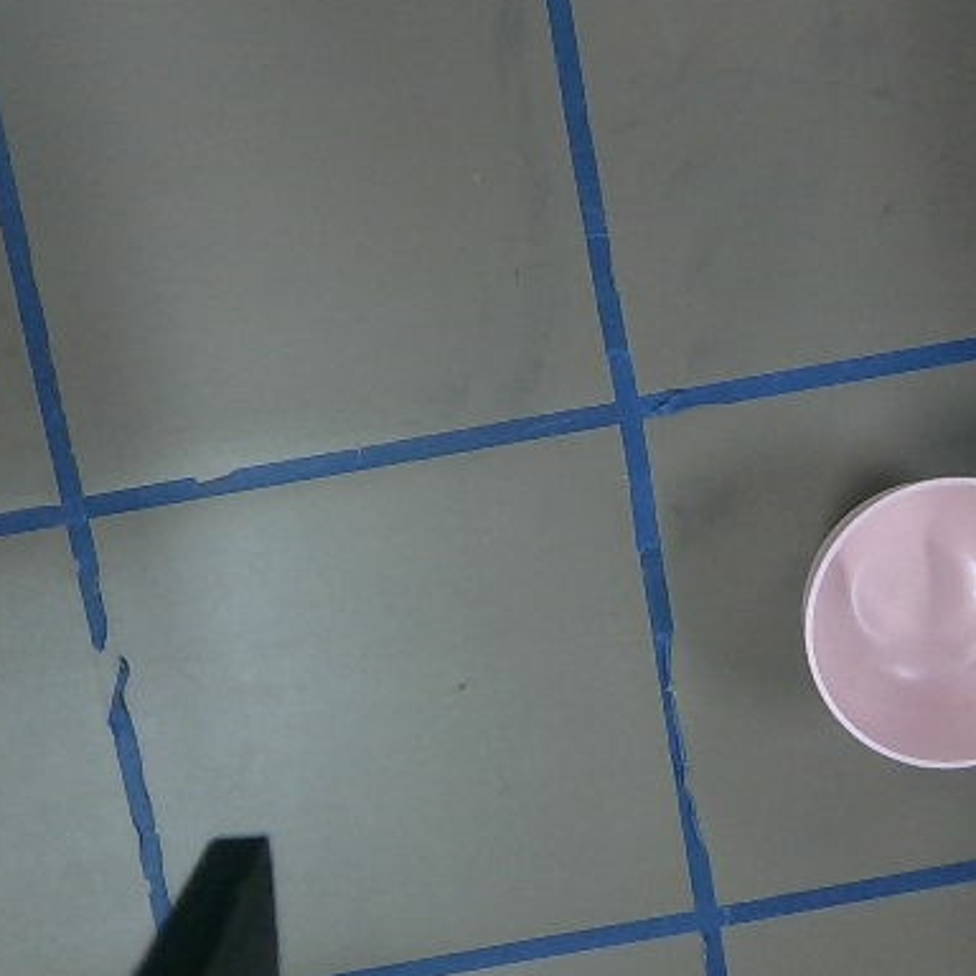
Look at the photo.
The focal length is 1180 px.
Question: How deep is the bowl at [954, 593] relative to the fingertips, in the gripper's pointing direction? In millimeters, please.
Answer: 363

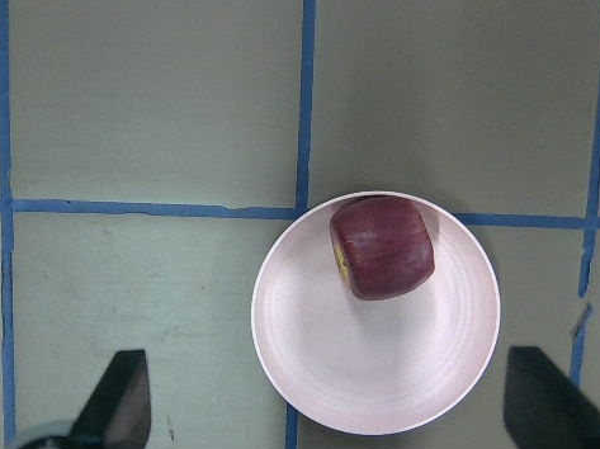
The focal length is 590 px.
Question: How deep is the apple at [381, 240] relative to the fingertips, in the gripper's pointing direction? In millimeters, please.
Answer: 258

